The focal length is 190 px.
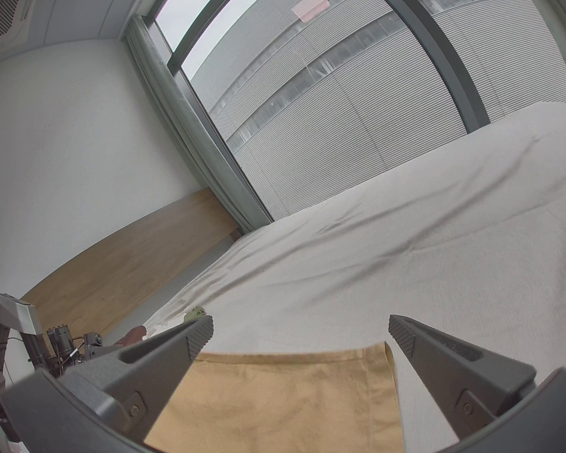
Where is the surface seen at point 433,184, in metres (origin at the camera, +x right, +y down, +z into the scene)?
(0.356, -0.099, 0.360)

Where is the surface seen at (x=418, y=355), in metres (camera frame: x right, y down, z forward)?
(0.055, 0.055, 0.058)

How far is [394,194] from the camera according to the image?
466 mm

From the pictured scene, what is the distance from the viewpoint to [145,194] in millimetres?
1083

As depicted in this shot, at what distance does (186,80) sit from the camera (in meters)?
1.23

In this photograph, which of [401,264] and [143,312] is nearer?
[401,264]

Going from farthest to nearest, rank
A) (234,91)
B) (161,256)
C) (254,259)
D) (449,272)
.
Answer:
(234,91) → (161,256) → (254,259) → (449,272)

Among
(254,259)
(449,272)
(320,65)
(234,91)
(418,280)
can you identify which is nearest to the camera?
(449,272)

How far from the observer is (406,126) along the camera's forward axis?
764 mm

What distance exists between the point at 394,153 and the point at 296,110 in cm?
60.9

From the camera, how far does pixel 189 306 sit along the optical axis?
63.0 centimetres

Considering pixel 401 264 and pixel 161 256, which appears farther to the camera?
pixel 161 256

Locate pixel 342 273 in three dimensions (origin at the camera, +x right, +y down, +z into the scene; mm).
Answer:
(100, 80, 305)

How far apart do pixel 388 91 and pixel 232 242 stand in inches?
55.71

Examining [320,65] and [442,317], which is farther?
[320,65]

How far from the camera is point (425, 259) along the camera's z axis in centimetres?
20.6

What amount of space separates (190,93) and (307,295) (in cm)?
169.8

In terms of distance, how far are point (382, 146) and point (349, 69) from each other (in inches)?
17.73

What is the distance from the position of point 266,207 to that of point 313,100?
76.5 cm

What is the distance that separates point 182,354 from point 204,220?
1303 mm

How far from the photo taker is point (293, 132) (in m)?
1.05

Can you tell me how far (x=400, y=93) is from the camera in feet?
2.31

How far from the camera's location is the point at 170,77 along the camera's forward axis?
1078 mm
